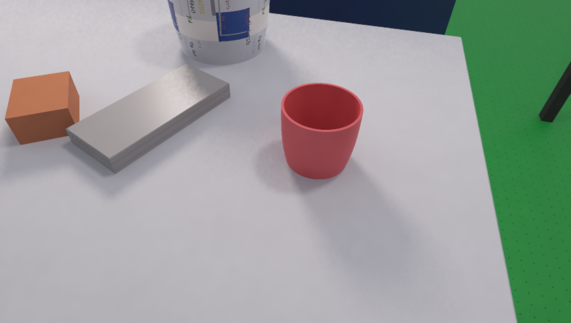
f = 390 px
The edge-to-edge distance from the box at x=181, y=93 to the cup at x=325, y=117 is 10.4cm.
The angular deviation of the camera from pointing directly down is 46°.
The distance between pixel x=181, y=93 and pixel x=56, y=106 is 12.5cm.
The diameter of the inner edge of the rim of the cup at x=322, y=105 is 7.0cm.
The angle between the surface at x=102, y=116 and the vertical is 90°.
